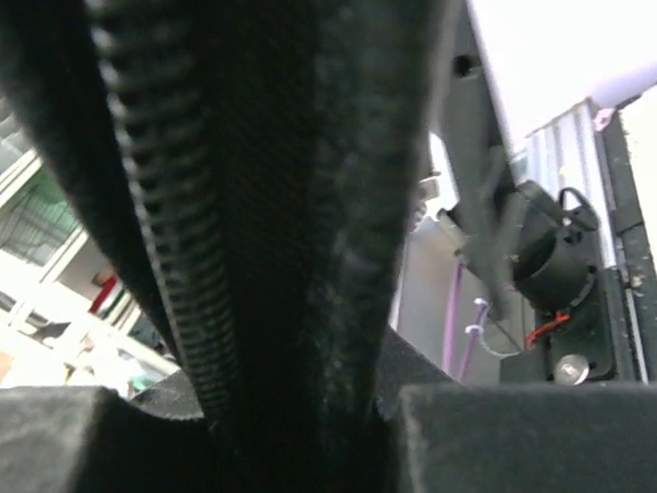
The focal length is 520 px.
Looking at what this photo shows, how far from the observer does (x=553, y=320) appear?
47.7 cm

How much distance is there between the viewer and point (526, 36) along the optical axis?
23.72 inches

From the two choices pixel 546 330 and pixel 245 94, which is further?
pixel 546 330

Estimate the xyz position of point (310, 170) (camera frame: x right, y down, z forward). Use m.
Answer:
(-0.002, -0.010, 0.066)

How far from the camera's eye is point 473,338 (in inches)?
21.36

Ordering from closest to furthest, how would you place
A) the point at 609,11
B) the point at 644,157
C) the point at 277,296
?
the point at 277,296, the point at 644,157, the point at 609,11

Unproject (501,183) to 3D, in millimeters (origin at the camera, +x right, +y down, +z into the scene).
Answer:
(67, -24, 199)

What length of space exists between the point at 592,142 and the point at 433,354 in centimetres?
30.8

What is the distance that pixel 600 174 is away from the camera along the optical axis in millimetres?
549

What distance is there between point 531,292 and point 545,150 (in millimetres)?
264

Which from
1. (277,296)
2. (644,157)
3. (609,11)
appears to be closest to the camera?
(277,296)

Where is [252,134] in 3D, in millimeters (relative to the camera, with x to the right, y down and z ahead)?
(-10, -14, 65)

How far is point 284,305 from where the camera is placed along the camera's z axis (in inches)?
3.19

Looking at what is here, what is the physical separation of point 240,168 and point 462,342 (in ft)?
1.74

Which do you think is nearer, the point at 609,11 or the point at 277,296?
the point at 277,296

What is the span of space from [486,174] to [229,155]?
140 mm

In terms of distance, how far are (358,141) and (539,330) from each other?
0.47 meters

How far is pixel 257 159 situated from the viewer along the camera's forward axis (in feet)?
0.22

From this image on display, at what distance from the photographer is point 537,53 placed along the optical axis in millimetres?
616

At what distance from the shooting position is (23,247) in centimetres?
194.0

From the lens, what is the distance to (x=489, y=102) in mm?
183

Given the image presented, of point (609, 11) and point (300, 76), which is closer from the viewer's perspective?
point (300, 76)

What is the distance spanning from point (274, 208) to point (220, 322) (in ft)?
0.06
